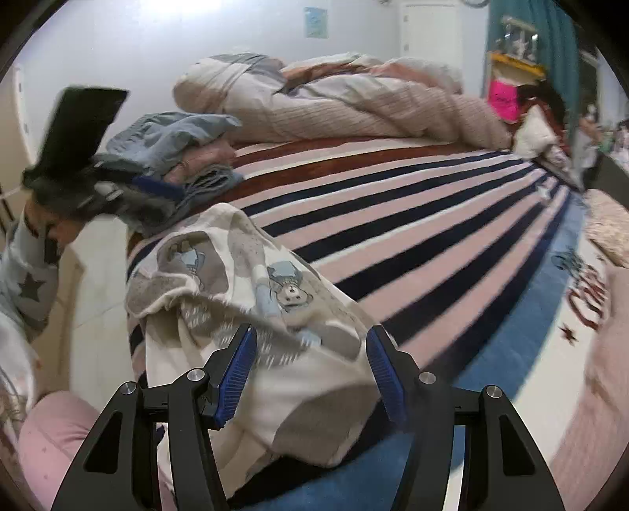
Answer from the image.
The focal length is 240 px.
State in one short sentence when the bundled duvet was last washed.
The photo can't show when the duvet was last washed.
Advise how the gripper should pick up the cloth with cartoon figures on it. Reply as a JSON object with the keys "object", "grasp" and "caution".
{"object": "cloth with cartoon figures", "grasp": "pinch a raised fold between the two jaws and lift slowly", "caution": "avoid catching the bedding underneath"}
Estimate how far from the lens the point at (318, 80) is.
0.569 m
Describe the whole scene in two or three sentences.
A bed with striped bedding fills most of the view, with a bundled duvet at the far side and a pale cloth printed with cartoon figures near the front. A two-jawed black gripper with blue ridged pads reaches in from the bottom, and a person at the left holds up a dark device. Behind the bed are a pale wall and a teal curtain.
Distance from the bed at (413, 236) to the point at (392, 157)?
0.300 m
